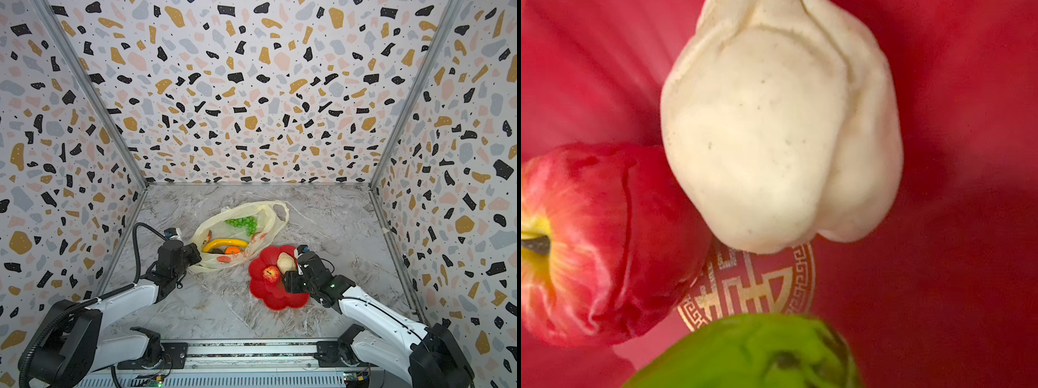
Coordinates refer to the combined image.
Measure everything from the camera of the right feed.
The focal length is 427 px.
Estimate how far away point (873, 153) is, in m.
0.107
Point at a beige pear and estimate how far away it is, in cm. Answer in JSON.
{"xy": [781, 109], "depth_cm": 9.9}
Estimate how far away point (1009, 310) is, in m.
0.121
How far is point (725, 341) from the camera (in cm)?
8.1
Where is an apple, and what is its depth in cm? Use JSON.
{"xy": [588, 246], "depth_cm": 11.5}
